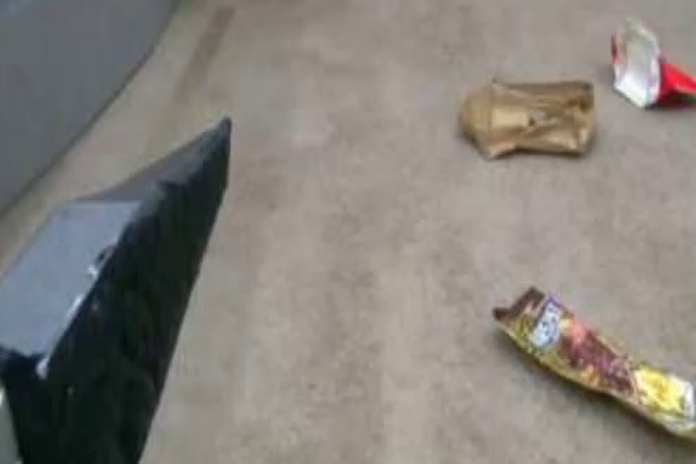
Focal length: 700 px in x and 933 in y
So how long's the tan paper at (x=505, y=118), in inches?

6.9 inches

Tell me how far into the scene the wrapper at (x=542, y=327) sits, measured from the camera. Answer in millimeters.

669 millimeters

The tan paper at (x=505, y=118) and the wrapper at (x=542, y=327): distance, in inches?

12.0 inches

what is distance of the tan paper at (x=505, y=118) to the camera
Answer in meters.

0.924 meters

